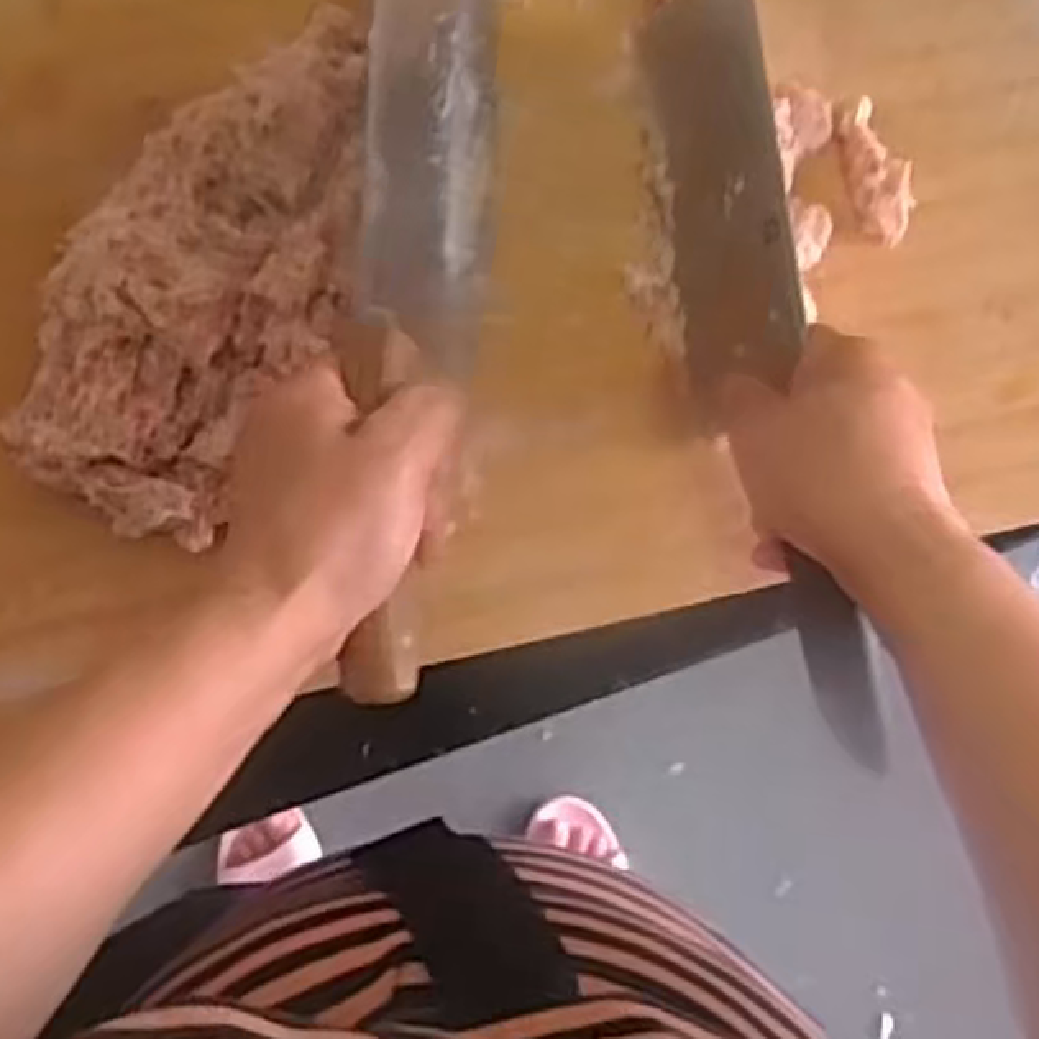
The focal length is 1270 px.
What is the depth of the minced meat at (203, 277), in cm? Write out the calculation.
Edges: (362, 22), (72, 498)
Real size ≈ 21.9 cm
Size in pixels = √((362 - 72)² + (498 - 22)²) = 557 px
Depth = focal length · real size / size in pixels = 1270 · 21.9 / 557 = 49.9 cm
